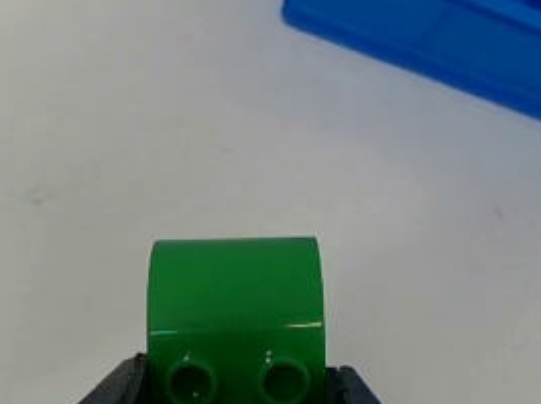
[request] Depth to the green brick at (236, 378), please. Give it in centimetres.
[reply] 13.7cm
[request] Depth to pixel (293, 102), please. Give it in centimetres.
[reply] 48.5cm
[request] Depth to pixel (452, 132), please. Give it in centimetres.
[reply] 51.2cm
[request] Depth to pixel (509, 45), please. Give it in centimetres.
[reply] 47.8cm
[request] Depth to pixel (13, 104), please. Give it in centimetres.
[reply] 43.1cm
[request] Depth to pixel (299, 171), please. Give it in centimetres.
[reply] 46.8cm
